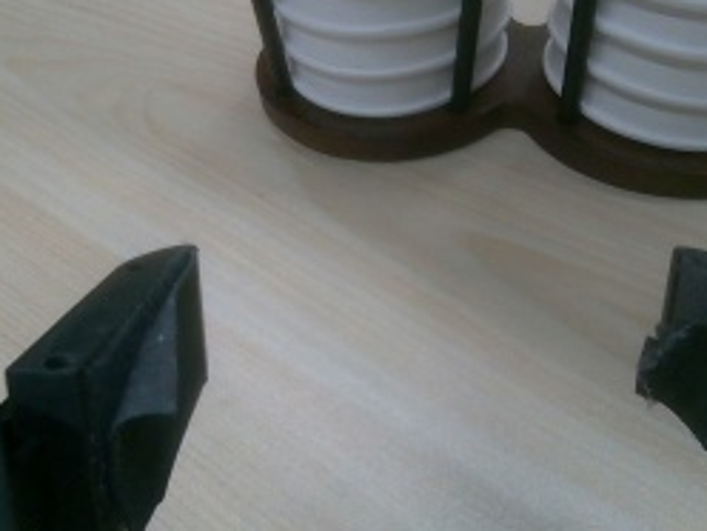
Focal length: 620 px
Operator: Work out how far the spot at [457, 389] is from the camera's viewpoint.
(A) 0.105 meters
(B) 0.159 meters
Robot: (B)
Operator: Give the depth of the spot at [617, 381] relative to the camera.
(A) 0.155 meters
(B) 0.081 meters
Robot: (A)
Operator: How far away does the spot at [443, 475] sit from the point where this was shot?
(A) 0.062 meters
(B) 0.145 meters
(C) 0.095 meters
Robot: (B)
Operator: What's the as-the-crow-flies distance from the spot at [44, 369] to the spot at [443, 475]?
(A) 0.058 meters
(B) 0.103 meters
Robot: (B)
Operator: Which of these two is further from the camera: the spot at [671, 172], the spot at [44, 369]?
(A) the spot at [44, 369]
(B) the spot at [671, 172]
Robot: (B)
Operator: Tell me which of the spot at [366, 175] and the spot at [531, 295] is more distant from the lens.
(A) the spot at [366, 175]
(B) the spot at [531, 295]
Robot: (A)
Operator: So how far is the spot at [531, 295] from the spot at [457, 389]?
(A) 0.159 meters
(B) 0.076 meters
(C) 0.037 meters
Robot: (C)
